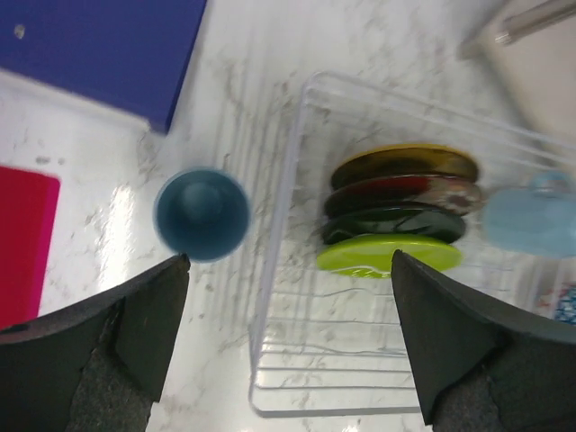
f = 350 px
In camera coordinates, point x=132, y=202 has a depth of 36 cm.
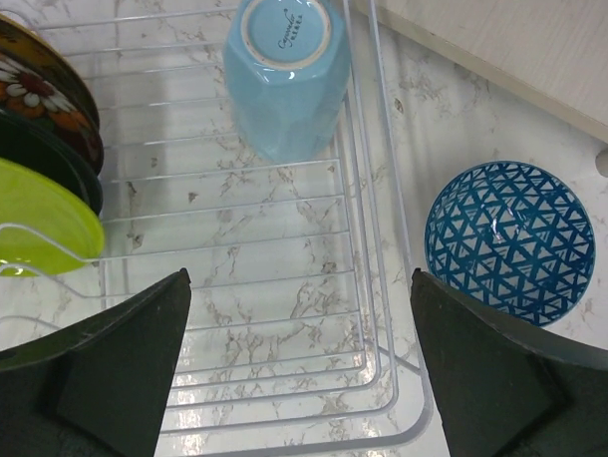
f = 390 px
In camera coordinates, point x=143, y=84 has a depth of 34 cm.
